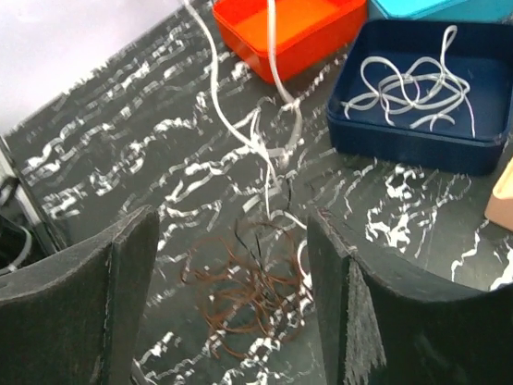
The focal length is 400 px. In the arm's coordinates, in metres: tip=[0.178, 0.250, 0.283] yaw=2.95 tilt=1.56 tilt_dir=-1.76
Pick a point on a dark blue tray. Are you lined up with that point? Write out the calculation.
Dark blue tray: at (413, 147)
Going straight down, the gripper lands at: (327, 374)
Error right in the picture ≈ 0.124 m
Error up in the picture ≈ 0.202 m
Picture right, in the arm's axes = (cos(yaw), sin(yaw)) = (cos(2.95), sin(2.95)) = (-0.982, 0.190)
Picture up, in the arm's axes = (-sin(yaw), cos(yaw)) = (-0.190, -0.982)
Move = error right * picture right + error up * picture up = 0.124 * (-0.982, 0.190) + 0.202 * (-0.190, -0.982) = (-0.160, -0.175) m
Goal = tip + move = (0.178, 0.250) + (-0.160, -0.175) = (0.018, 0.075) m
Length of the move = sqrt((-0.160)^2 + (-0.175)^2) = 0.237 m
Lined up (within 0.02 m)? 0.237 >= 0.02, so no
